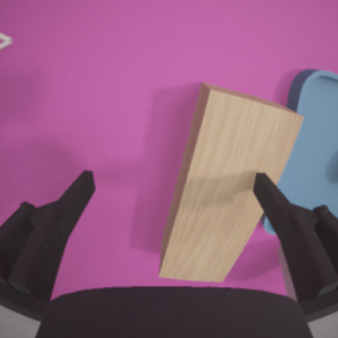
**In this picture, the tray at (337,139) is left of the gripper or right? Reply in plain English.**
Relative to my fingers, the tray at (337,139) is on my right.

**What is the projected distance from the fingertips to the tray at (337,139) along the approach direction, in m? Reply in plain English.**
In the pointing direction, the distance still to close between the jaws and the tray at (337,139) is 0.043 m.

